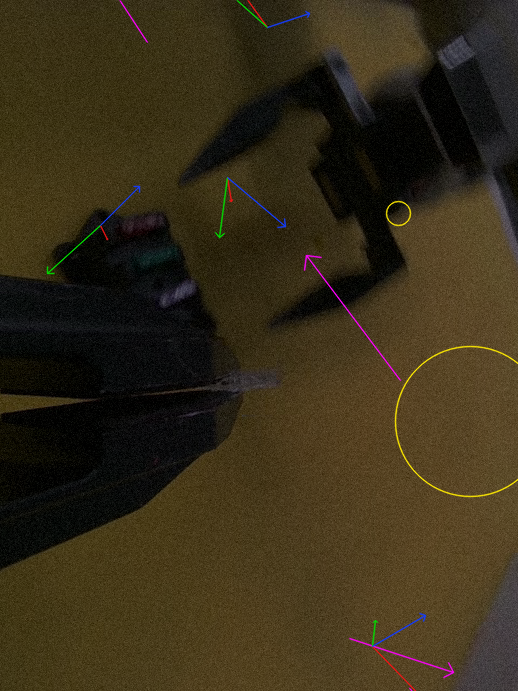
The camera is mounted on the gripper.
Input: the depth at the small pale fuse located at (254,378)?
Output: 10.1 centimeters
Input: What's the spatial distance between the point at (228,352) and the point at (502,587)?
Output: 40.2 centimeters
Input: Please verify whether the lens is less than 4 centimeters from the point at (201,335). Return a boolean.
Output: false
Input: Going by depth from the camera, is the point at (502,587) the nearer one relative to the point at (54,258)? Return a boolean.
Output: false
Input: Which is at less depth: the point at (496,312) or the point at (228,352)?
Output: the point at (228,352)
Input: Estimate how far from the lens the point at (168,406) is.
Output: 7.1 centimeters
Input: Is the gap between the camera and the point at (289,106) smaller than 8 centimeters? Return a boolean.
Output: false
